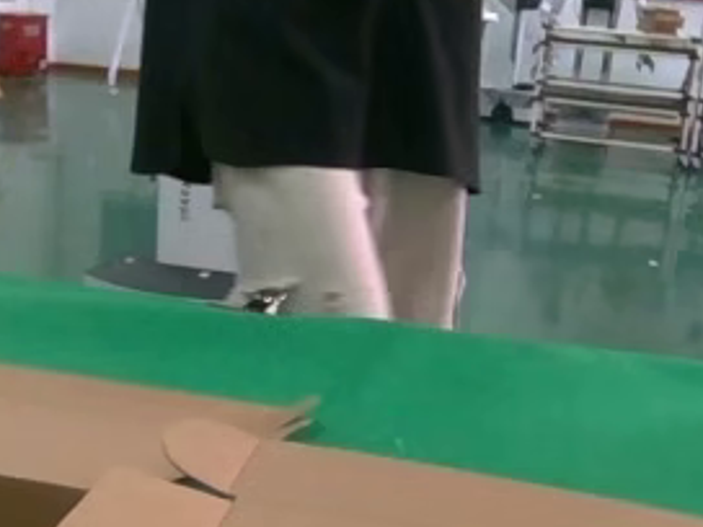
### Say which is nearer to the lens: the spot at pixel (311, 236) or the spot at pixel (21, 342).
I'd say the spot at pixel (21, 342).

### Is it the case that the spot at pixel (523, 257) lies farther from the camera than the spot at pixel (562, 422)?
yep

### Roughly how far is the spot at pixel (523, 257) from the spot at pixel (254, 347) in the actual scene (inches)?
My estimate is 125.9 inches.

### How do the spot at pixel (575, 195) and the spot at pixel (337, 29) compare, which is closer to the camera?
Looks like the spot at pixel (337, 29).

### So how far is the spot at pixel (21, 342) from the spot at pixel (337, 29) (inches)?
It's about 16.6 inches.

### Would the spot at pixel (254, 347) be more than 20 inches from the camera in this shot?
yep

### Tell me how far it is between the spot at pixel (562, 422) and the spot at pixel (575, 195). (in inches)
About 172.8 inches, straight-line.

